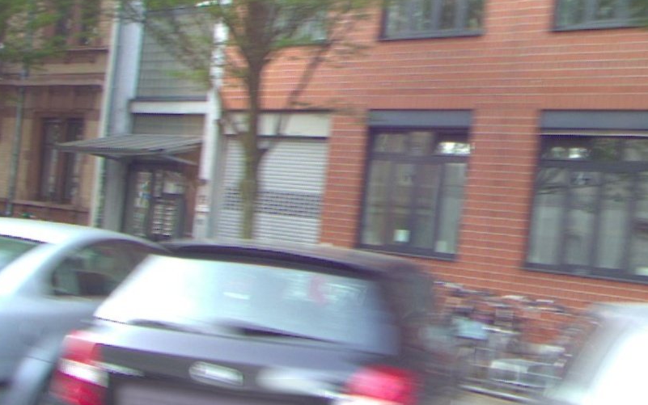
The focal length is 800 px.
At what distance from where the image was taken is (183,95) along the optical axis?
19.6m

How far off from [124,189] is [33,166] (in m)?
3.53

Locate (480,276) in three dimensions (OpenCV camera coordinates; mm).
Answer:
(2581, 1157, 13157)

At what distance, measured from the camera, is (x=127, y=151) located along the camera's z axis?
17.4m

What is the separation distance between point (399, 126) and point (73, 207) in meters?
9.69

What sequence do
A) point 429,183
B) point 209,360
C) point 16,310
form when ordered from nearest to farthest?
point 209,360 < point 16,310 < point 429,183

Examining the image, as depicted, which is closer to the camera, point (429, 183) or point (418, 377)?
point (418, 377)

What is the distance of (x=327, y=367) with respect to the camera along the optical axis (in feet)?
10.9

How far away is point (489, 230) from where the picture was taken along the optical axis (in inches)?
517

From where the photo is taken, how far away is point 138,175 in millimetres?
20918

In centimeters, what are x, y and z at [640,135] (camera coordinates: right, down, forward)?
(474, -103, 1159)

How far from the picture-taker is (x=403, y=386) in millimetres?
3446

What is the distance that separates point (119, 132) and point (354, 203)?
7557 millimetres

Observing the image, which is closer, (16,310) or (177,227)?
(16,310)

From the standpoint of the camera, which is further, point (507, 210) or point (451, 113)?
point (451, 113)

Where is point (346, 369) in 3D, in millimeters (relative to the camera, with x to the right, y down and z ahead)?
(88, 650, 3264)

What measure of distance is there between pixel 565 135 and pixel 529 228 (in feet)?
5.09

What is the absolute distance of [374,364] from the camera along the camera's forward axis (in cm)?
338

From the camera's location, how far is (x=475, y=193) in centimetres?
1342

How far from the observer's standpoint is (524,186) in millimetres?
12806

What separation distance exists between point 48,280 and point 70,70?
1745cm

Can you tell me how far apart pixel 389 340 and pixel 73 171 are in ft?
74.9

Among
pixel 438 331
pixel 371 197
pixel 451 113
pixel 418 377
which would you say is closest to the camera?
pixel 418 377
